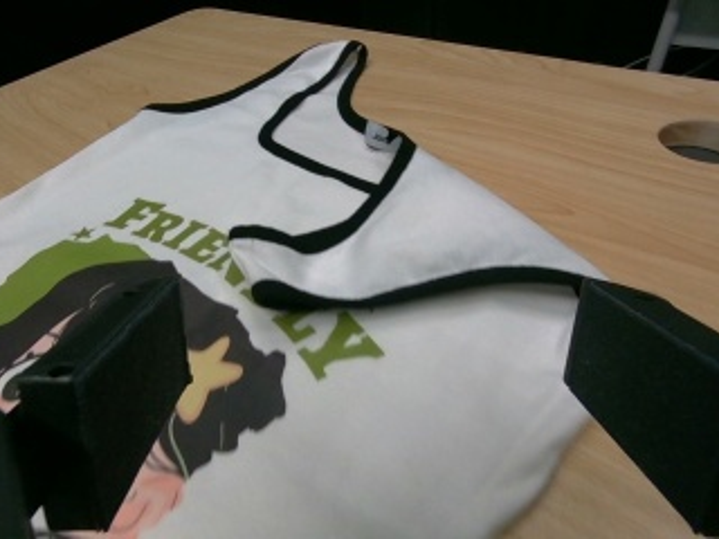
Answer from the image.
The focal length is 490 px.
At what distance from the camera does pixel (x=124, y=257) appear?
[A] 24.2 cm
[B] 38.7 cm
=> A
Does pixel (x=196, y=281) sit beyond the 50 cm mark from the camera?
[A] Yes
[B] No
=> B
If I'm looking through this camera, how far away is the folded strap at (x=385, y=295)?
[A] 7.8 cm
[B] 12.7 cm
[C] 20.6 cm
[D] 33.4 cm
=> C
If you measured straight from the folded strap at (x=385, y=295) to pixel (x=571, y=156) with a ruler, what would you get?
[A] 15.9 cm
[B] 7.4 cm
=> A
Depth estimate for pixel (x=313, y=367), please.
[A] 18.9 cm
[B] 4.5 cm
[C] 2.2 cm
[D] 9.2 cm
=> A
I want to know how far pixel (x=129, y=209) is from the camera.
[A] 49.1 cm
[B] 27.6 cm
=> B
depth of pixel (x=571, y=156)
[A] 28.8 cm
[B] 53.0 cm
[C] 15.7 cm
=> A
